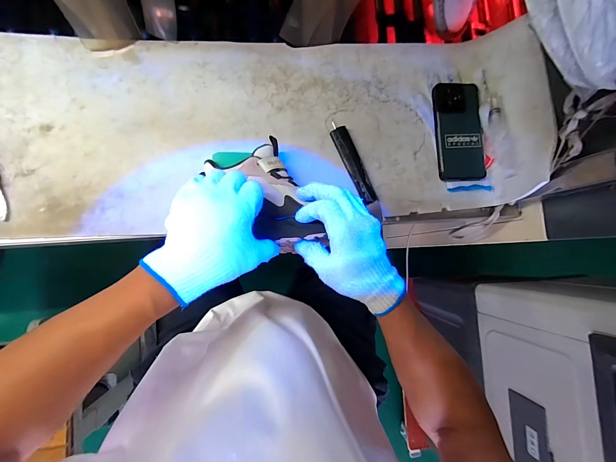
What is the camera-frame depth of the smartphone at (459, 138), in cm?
48.9
